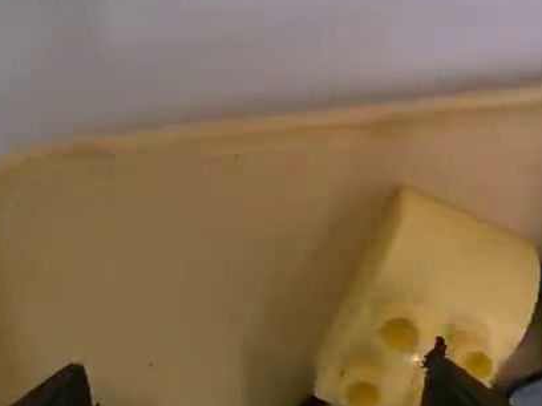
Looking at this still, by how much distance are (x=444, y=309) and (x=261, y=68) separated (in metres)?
0.069

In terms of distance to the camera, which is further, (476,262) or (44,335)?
(44,335)

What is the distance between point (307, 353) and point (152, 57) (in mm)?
86

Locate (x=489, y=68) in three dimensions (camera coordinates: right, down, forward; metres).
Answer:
(0.049, -0.030, 0.117)

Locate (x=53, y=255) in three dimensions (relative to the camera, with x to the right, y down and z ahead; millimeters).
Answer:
(-60, 14, 141)

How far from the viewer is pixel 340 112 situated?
4.64 inches

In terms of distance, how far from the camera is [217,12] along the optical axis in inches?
4.81

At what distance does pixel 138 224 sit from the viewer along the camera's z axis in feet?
0.442

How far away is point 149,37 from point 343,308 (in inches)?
3.15

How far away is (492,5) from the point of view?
115mm

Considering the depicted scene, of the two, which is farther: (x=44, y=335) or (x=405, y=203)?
(x=44, y=335)

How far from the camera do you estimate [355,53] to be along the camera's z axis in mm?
121

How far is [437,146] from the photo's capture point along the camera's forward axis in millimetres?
120

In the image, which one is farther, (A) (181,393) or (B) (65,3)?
(A) (181,393)

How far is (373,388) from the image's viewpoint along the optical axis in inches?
4.60

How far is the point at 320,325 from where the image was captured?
0.136 m

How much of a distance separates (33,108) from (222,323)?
0.249 ft

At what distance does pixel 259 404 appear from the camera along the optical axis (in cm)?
14.5

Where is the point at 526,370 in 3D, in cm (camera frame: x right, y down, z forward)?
(6.2, 4.1, 12.7)

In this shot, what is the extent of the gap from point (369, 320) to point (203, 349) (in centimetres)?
5.1

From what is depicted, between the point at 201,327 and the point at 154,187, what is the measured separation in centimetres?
4.0
